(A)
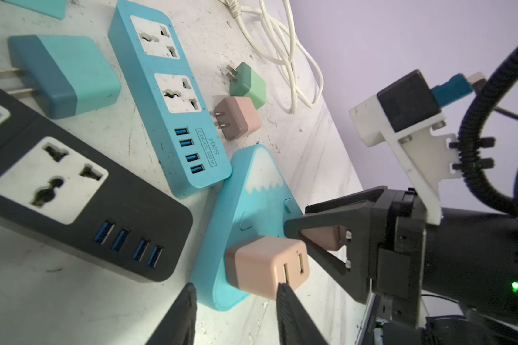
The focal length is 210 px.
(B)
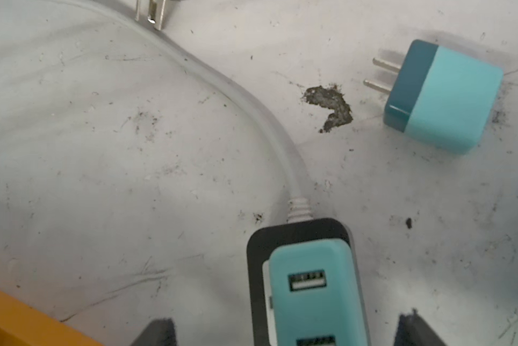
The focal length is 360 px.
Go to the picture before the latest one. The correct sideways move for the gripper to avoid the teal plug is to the right.
